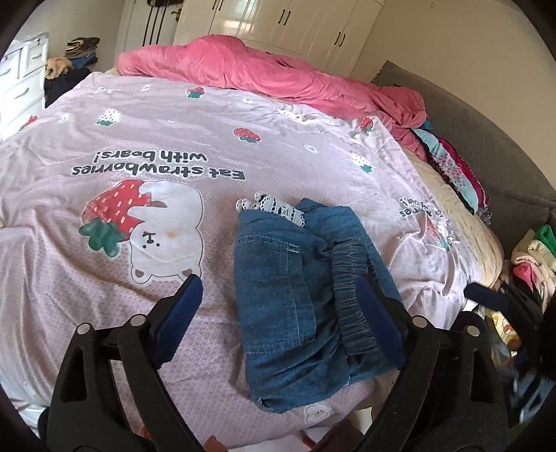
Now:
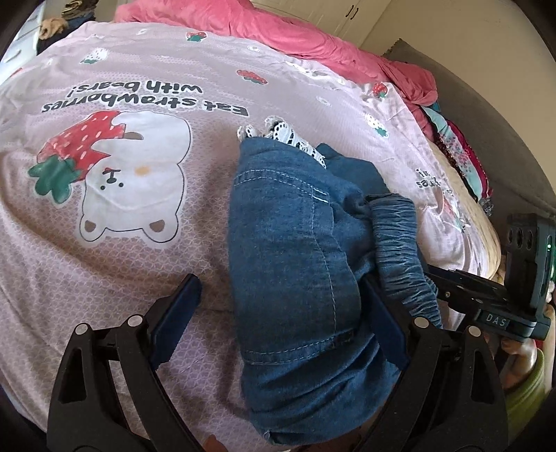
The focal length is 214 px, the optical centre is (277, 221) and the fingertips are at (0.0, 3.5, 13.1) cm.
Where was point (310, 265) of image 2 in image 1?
[282, 294]
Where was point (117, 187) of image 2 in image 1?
[155, 246]
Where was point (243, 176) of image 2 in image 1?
[241, 239]
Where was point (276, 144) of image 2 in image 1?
[262, 214]
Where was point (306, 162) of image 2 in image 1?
[283, 225]
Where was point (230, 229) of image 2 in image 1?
[235, 274]
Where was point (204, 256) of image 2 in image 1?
[219, 291]
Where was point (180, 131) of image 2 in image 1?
[194, 199]
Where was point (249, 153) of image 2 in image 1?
[244, 223]
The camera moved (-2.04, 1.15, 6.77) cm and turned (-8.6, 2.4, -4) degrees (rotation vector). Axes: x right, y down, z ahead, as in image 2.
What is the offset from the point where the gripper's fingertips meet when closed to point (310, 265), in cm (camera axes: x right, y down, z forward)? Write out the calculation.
Match in image 1: (282, 294)
Lens distortion: small
Corrected for the turn = (282, 294) rotated by (8.6, -2.4, 4) degrees = (269, 260)
Disparity in x = 269 - 310 = -41 px
Pixels from centre = 269 - 277 = -8 px
Depth = (focal length * move right - pixels from centre * move ahead) / disparity = (214 * (-2.04) - (-8) * 6.77) / (-41) = (-436.56 - (-54.16)) / (-41) = -382.4 / (-41) = 9.3 cm
Right of the camera = (x - centre x) * depth / focal length = (310 - 277) * 9.3 / 214 = 1.4 cm
Down from the camera = (y - centre y) * depth / focal length = (265 - 221) * 9.3 / 214 = 1.9 cm
Offset = (right, down, depth) - fingertips = (1.4, 1.9, 9.3) - (0.0, 3.5, 13.1) = (1.4, -1.6, -3.8) cm
Is that point where the fingertips would close? no
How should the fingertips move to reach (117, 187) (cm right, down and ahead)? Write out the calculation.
Match in image 1: (155, 246)
Lens distortion: too large to triangulate
Depth: about 11.3 cm
Right of the camera: about -10.7 cm
Down from the camera: about -2.3 cm
Offset = (right, down, depth) - fingertips = (-10.7, -2.3, 11.3) - (0.0, 3.5, 13.1) = (-10.7, -5.8, -1.8) cm
Is that point where the fingertips would close? no
